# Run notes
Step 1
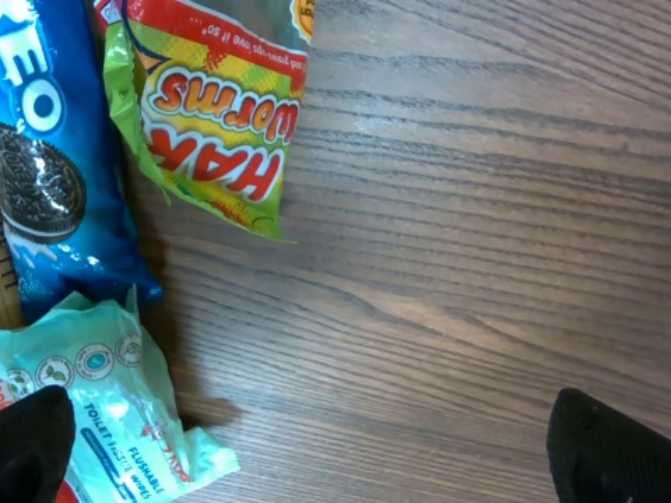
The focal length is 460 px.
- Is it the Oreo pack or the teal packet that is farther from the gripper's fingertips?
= Oreo pack
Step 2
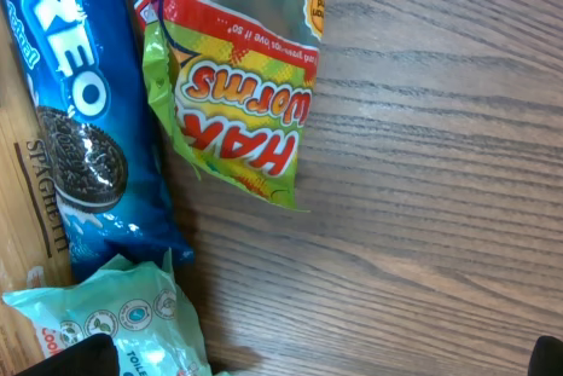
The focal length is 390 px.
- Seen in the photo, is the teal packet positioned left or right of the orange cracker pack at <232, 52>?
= left
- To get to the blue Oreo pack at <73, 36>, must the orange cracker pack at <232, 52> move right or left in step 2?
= left
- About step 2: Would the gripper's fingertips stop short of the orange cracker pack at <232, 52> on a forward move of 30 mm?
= Yes.
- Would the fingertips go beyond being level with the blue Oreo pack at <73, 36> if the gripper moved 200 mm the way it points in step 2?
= Yes.
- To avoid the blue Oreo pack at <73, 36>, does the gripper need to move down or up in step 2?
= down
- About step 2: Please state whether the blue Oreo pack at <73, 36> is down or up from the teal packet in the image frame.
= up
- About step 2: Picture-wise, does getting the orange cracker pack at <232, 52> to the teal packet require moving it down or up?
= down
